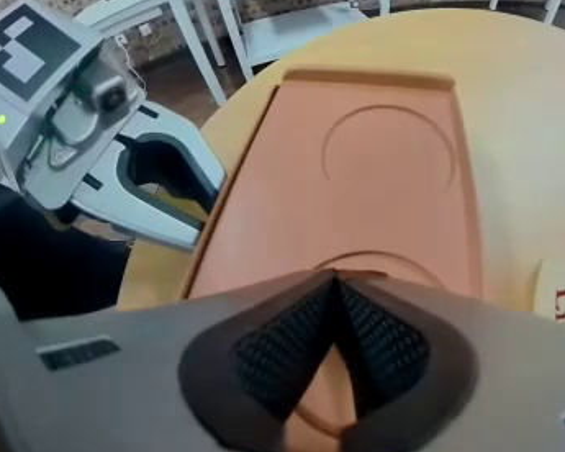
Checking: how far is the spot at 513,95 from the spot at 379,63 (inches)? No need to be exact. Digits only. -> 7
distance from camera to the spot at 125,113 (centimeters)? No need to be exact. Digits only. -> 16
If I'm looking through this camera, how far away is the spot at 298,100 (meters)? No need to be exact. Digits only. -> 0.15
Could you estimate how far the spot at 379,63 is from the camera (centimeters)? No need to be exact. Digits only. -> 25
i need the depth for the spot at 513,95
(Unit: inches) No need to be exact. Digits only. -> 7
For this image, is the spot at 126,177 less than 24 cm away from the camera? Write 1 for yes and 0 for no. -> 1
